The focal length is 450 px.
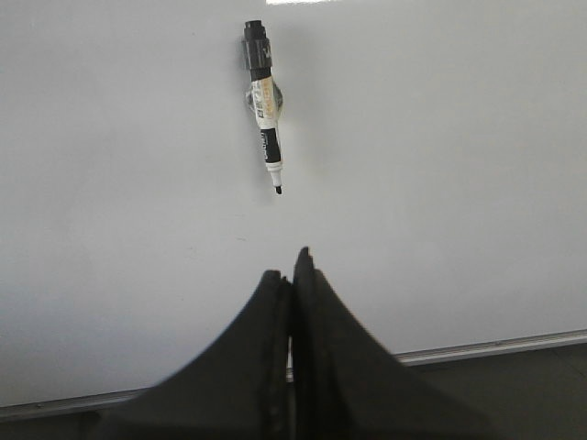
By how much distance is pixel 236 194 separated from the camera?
0.397 m

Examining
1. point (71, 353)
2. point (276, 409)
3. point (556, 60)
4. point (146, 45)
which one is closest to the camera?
point (276, 409)

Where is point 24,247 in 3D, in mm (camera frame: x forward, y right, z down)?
(395, -235, 41)

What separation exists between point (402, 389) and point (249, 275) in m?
0.369

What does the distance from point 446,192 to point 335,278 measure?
13.2cm

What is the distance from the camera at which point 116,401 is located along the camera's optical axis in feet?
1.531

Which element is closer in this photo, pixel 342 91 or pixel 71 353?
pixel 342 91

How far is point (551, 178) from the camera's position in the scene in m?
0.423

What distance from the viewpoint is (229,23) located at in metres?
0.348

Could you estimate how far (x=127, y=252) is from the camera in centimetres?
40.6

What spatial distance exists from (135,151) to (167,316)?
0.540 feet

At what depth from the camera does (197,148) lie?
1.245 feet

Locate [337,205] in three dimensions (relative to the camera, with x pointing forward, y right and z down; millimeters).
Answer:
(410, 39, 6)

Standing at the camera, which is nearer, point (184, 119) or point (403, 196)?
point (184, 119)

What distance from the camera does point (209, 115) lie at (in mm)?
371

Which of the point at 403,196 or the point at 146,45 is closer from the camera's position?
the point at 146,45

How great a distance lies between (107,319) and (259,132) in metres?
0.231

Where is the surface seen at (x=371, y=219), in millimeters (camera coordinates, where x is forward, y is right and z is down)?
(419, 72, 19)

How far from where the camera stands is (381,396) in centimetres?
6.4

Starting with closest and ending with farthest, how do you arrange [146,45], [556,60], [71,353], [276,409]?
[276,409], [146,45], [556,60], [71,353]

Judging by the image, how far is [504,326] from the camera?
487mm

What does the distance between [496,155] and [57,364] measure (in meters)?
0.460

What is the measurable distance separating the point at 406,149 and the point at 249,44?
164 millimetres
